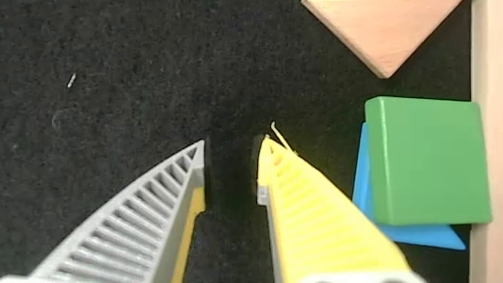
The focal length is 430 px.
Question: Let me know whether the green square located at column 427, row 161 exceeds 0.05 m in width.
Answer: No

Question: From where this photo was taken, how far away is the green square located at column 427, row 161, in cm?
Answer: 12

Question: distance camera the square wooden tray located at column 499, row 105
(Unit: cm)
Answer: 13

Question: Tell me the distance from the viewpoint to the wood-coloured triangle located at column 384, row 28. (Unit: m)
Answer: 0.13

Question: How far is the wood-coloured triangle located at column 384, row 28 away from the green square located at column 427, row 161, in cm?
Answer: 4

